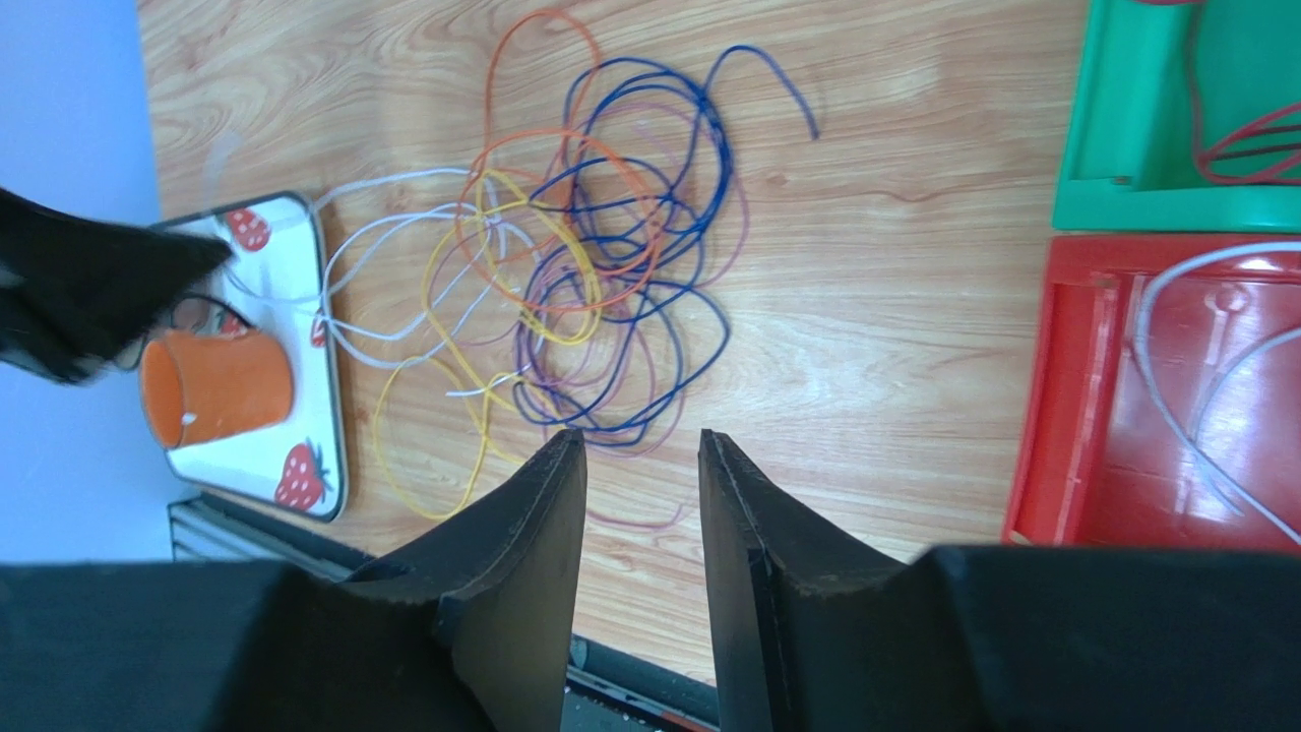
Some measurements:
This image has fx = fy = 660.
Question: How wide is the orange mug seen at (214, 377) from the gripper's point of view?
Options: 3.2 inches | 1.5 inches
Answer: 3.2 inches

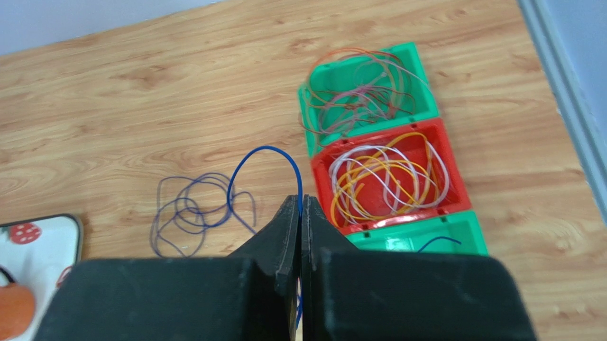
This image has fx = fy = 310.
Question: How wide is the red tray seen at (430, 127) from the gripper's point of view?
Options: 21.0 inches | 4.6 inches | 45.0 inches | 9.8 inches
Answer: 4.6 inches

